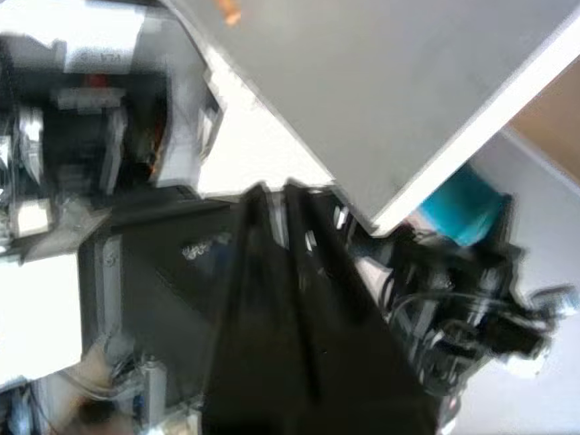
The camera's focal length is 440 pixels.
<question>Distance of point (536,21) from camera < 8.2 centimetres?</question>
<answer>No</answer>
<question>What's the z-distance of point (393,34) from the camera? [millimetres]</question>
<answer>218</answer>
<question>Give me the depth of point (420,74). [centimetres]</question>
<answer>21.0</answer>
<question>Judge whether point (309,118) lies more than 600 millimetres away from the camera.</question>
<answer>No</answer>
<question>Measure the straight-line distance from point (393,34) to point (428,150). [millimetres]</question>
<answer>61</answer>
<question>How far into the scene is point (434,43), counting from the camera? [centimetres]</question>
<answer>20.7</answer>
